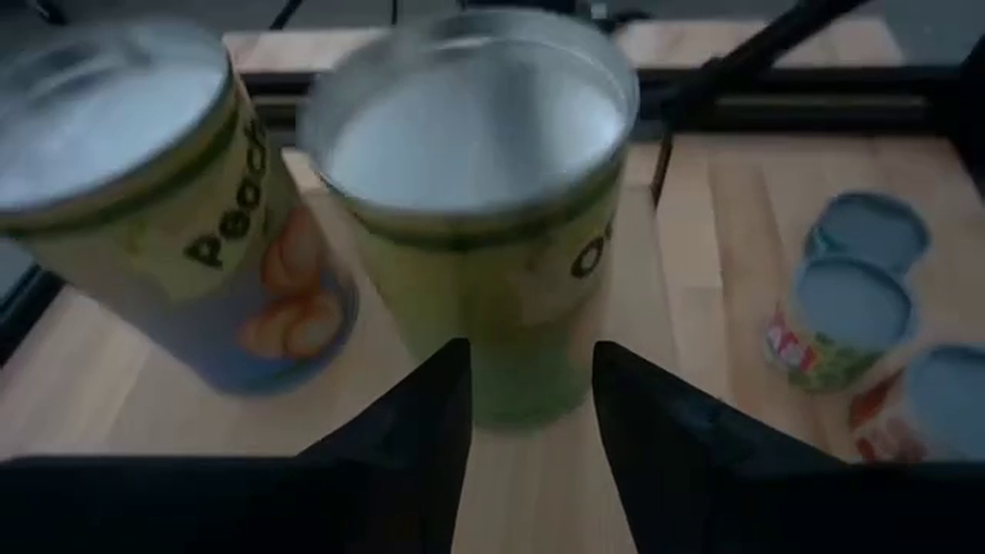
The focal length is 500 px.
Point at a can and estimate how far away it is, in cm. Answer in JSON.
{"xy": [151, 206], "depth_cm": 10.7}
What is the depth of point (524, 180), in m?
0.097
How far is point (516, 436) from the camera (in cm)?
15.9
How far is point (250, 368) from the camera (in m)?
0.158
